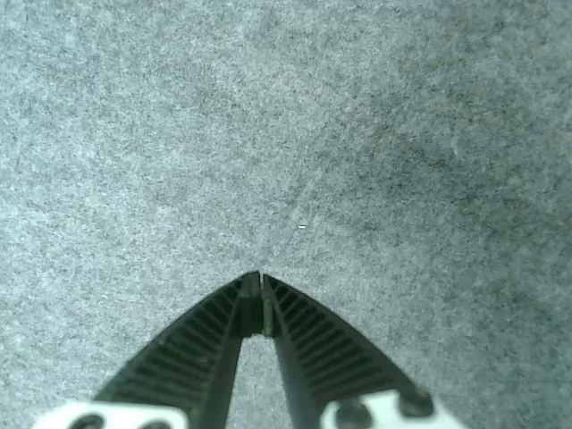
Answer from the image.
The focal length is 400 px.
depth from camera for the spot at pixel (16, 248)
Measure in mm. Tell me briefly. The spot at pixel (16, 248) has a depth from the camera of 201 mm.
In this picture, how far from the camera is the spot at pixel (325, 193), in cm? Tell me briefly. The spot at pixel (325, 193) has a depth from the camera of 19.4 cm.
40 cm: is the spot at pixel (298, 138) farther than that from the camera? No
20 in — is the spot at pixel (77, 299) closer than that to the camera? Yes
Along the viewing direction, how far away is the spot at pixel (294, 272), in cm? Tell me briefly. The range from the camera to the spot at pixel (294, 272) is 20.2 cm.
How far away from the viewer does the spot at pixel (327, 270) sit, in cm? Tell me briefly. Looking through the camera, the spot at pixel (327, 270) is about 20.2 cm away.
